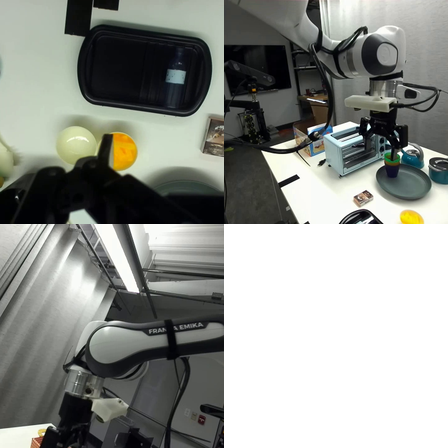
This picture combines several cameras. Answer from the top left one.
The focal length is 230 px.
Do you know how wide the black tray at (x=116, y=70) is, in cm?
15.4 cm
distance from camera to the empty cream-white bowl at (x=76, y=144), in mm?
484 mm
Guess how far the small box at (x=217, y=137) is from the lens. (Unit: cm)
47.1 cm
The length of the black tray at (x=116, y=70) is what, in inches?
10.2 in
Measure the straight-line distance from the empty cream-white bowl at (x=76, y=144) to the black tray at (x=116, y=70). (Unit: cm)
17.8 cm
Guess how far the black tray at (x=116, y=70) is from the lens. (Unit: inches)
18.4 in
